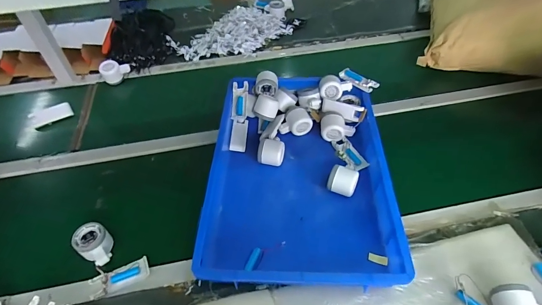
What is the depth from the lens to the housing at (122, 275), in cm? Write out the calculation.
Edges: (89, 296), (149, 274)
Actual size across the line of sight ~ 11.8 cm
Size in the image = sqrt((149 - 89)**2 + (296 - 274)**2) = 64 px
Focal length ~ 320 px
Depth = focal length * actual size / size in the image = 320 * 11.8 / 64 = 59.0 cm
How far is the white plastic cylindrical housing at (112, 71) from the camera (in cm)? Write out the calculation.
Edges: (98, 70), (130, 70)
Actual size across the line of sight ~ 10.2 cm
Size in the image = 130 - 98 = 32 px
Depth = focal length * actual size / size in the image = 320 * 10.2 / 32 = 102.0 cm
